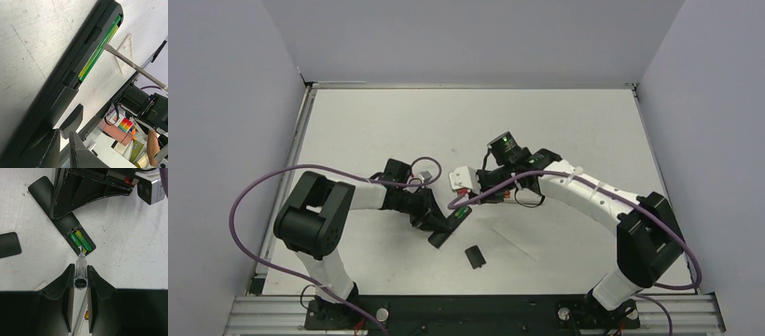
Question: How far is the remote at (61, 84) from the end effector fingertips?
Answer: 0.046 m away.

